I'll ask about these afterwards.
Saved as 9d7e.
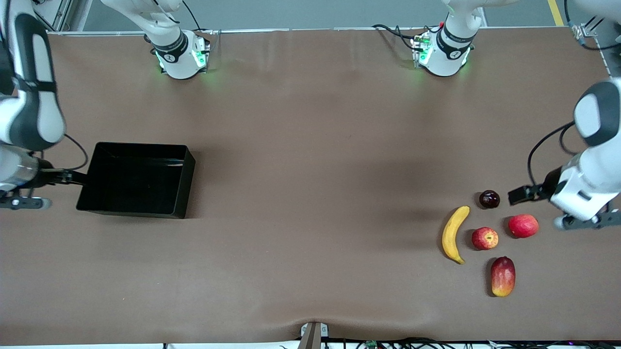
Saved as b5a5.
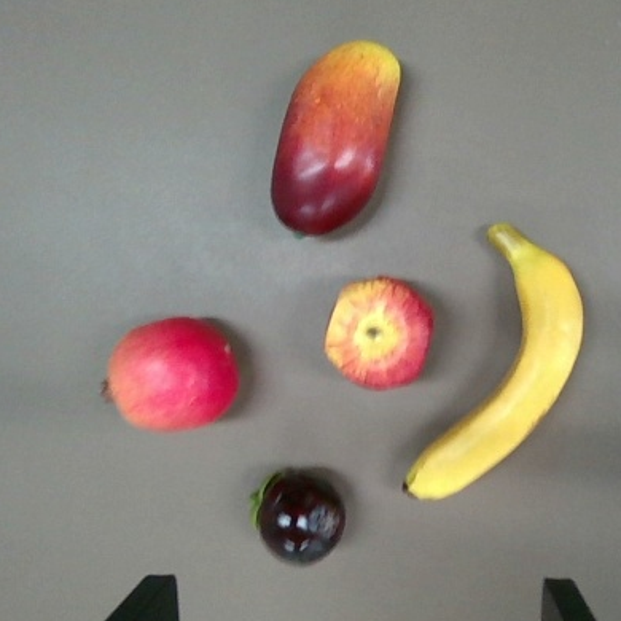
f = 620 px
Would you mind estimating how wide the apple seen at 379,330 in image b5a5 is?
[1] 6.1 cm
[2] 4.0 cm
1

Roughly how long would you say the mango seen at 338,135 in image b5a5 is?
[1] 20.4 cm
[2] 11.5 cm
2

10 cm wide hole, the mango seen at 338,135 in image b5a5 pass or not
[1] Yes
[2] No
1

